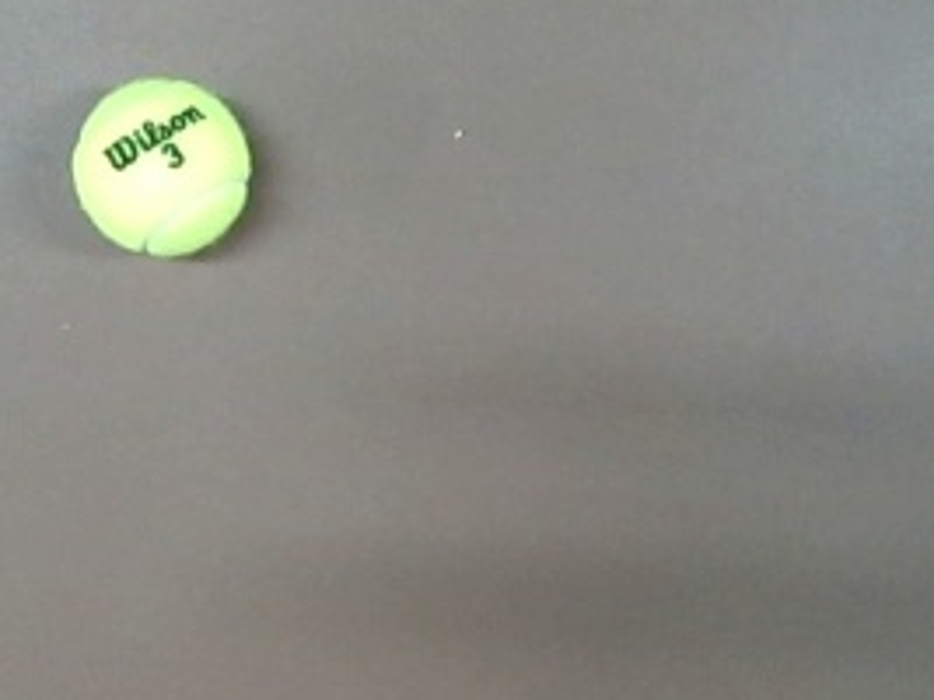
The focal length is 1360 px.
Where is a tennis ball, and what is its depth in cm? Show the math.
Position in the image: (166, 173)
Edges: (71, 168), (253, 168)
Apparent span = 253 - 71 = 182 px
Actual span: about 7.0 cm
Depth = focal length * actual span / apparent span = 1360 * 7.0 / 182 = 52.3 cm
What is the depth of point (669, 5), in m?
0.561
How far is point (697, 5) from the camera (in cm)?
56.2
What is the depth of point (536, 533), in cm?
60.0
